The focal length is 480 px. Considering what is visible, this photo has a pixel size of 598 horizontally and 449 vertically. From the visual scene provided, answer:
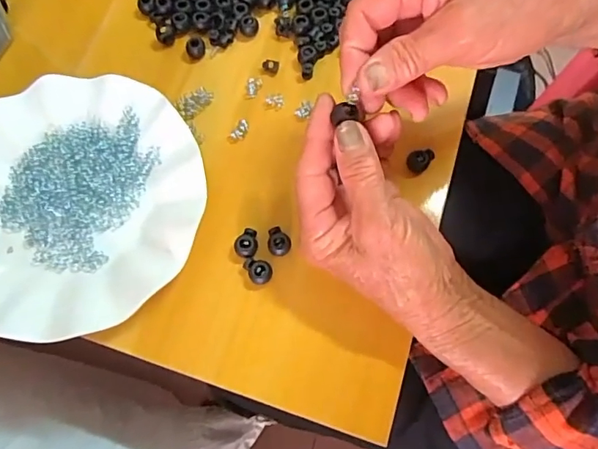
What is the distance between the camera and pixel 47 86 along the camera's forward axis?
13.30 inches

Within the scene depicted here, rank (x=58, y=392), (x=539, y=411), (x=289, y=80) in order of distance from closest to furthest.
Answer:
(x=539, y=411) → (x=289, y=80) → (x=58, y=392)

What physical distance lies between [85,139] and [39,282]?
0.10m

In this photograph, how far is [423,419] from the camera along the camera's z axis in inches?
14.43

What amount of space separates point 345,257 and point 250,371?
0.10 meters

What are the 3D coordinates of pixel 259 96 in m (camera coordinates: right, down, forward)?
(-0.030, -0.097, 0.364)

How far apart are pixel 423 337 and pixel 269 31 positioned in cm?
26.3

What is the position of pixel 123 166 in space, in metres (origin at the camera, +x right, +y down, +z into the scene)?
(-0.124, -0.041, 0.334)

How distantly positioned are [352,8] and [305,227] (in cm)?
12.3

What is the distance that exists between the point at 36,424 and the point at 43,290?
171mm

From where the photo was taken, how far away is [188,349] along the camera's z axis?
0.31 m

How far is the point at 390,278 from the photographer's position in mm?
264

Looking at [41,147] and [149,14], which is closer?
[41,147]

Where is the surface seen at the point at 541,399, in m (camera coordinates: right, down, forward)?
(0.134, 0.097, 0.270)

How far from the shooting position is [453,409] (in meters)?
0.36

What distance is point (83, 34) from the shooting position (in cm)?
39.5

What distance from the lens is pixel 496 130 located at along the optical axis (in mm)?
429

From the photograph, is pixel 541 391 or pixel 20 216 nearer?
pixel 541 391

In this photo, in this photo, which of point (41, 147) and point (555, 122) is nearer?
point (41, 147)

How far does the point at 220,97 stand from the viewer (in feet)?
1.20

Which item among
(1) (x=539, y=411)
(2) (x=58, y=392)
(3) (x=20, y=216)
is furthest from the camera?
(2) (x=58, y=392)

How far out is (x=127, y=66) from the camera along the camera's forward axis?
379 millimetres

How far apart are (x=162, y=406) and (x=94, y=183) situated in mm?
231
